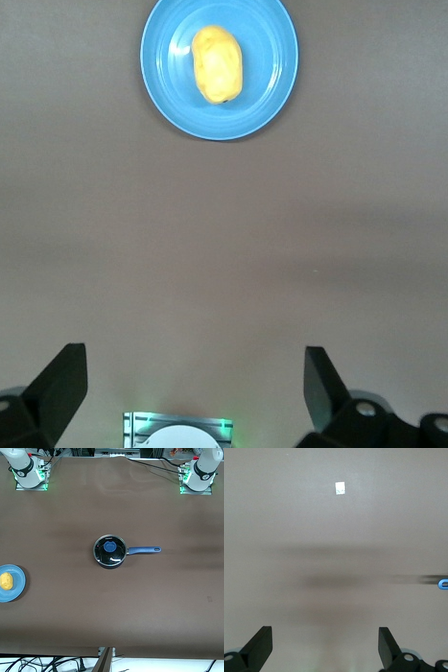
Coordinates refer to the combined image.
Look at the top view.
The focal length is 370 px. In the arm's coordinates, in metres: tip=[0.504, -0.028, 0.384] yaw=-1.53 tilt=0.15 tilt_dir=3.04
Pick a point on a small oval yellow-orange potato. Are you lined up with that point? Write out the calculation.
Small oval yellow-orange potato: at (216, 65)
Where the gripper would land: (218, 190)
Error right in the image ~ 0.001 m
Error up in the image ~ 0.163 m
Image right, in the arm's axes = (cos(yaw), sin(yaw)) = (cos(-1.53), sin(-1.53)) = (0.041, -0.999)
Image up, in the arm's axes = (-sin(yaw), cos(yaw)) = (0.999, 0.041)
Move = error right * image right + error up * image up = 0.001 * (0.041, -0.999) + 0.163 * (0.999, 0.041) = (0.163, 0.006) m
New position = tip + move = (0.504, -0.028) + (0.163, 0.006) = (0.667, -0.022) m
Length of the move = sqrt(0.163**2 + 0.006**2) = 0.163 m
Lined up (within 0.02 m)? 0.163 >= 0.02, so no
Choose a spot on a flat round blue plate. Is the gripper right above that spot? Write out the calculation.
Flat round blue plate: at (165, 84)
Where the gripper would land: (218, 190)
Error right in the image ~ -0.067 m
Error up in the image ~ 0.144 m
Image right, in the arm's axes = (cos(yaw), sin(yaw)) = (cos(-1.53), sin(-1.53)) = (0.041, -0.999)
Image up, in the arm's axes = (-sin(yaw), cos(yaw)) = (0.999, 0.041)
Move = error right * image right + error up * image up = -0.067 * (0.041, -0.999) + 0.144 * (0.999, 0.041) = (0.141, 0.073) m
New position = tip + move = (0.504, -0.028) + (0.141, 0.073) = (0.645, 0.045) m
Length of the move = sqrt(0.141**2 + 0.073**2) = 0.159 m
Lined up (within 0.02 m)? 0.159 >= 0.02, so no
